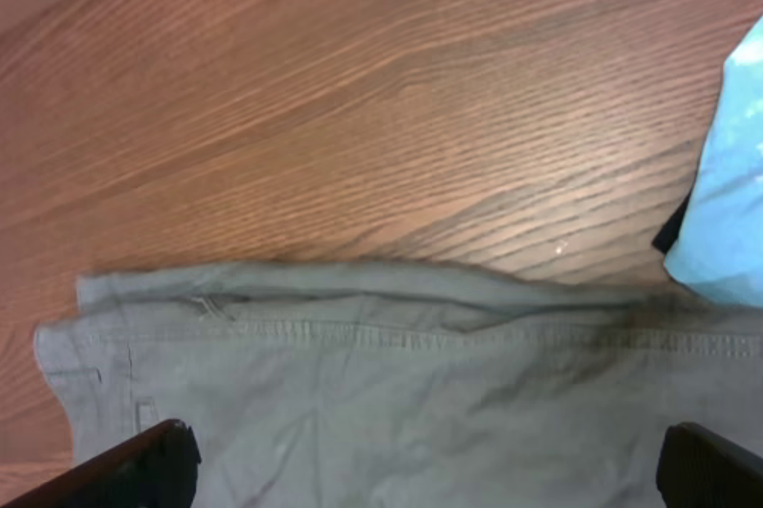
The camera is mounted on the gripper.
[request] How far is the grey cloth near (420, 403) from where the fingertips are in millimetres?
[reply] 229 millimeters
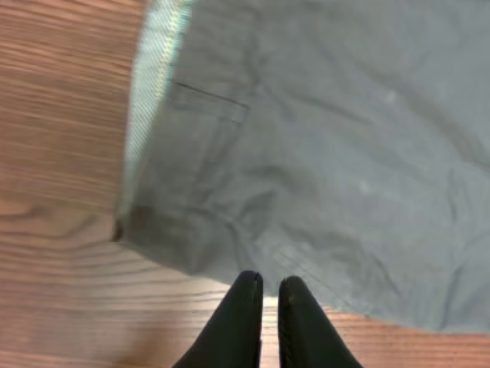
[request] How far is the grey cloth near (409, 147) from where the fingertips are in millimetres?
[reply] 222 millimeters
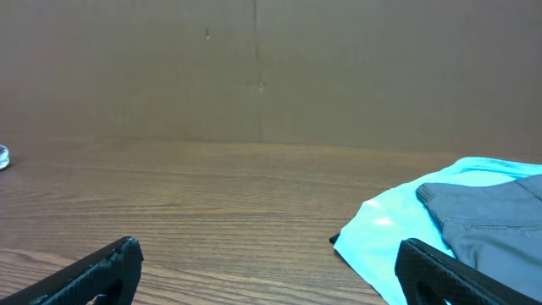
[request] How far is the grey cloth near (488, 216) from where the fingertips are in millimetres?
[reply] 378 millimeters
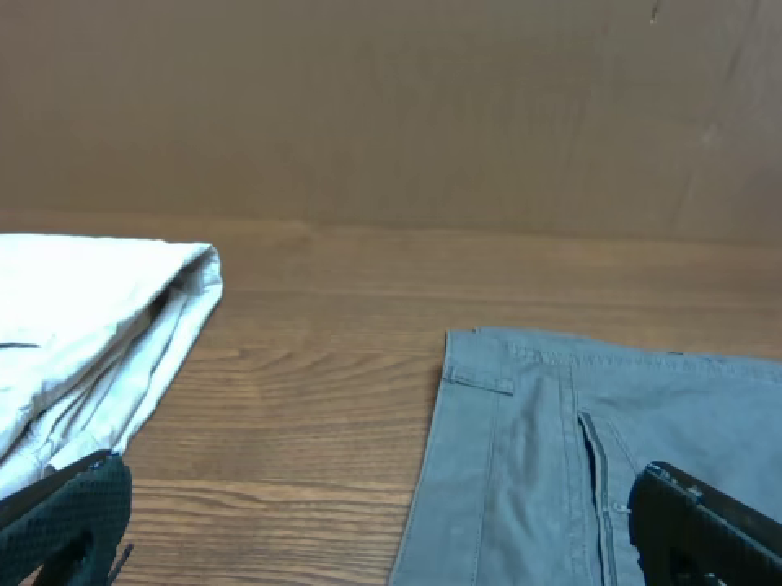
[request] How far is the grey cloth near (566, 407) from where the fingertips are in millimetres?
[reply] 289 millimeters
